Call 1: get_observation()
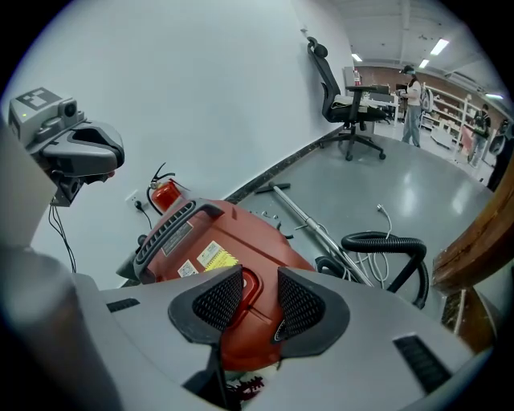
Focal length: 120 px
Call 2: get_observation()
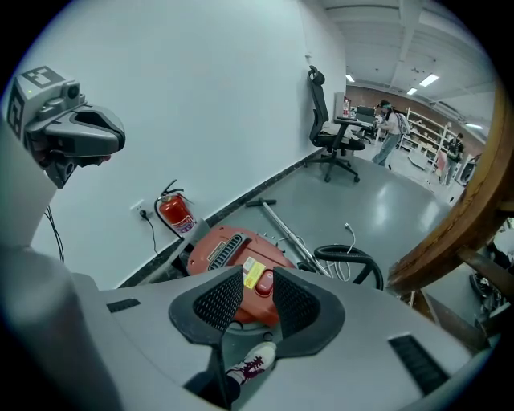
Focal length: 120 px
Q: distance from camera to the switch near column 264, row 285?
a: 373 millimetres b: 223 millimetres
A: b
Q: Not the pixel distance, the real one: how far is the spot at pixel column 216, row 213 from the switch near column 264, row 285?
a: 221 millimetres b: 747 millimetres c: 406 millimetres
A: b
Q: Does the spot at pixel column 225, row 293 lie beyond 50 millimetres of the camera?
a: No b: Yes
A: b
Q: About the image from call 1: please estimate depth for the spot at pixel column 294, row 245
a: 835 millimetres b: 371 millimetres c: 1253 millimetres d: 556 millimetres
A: d
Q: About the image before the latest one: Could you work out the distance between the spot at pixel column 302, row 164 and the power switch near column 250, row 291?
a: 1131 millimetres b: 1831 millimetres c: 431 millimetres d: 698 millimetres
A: a
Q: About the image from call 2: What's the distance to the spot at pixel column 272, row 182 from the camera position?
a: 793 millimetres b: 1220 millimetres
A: b
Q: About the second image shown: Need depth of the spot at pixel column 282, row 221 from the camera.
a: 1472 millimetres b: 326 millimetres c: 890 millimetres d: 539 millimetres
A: c
